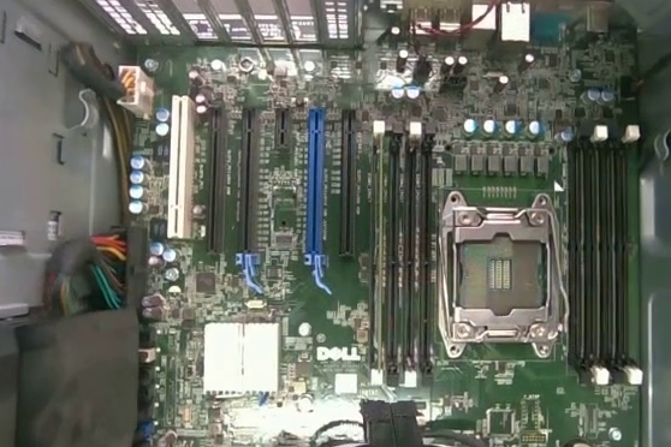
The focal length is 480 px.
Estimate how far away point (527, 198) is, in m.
0.300
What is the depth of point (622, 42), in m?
0.307
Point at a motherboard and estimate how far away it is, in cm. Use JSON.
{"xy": [390, 222], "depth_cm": 29.5}
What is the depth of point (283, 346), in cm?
29.1
